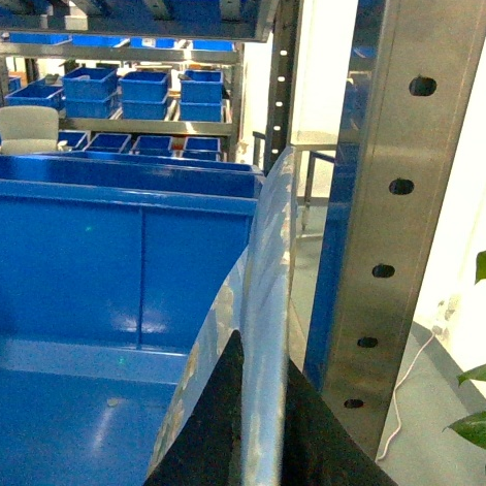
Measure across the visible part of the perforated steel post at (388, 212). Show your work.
True span ≈ 4.9 cm
Endpoints: (352, 203), (436, 225)
Span in the image = sqrt((436 - 352)^2 + (225 - 203)^2) = 87 px
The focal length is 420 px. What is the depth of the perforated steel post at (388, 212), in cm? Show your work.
Depth = focal length * true span / span in the image = 420 * 4.9 / 87 = 23.7 cm
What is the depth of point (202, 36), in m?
0.892
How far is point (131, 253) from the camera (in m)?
0.394
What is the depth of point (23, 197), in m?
0.380
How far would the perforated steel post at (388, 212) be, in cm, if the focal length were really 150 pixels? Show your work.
Depth = focal length * true span / span in the image = 150 * 4.9 / 87 = 8.4 cm
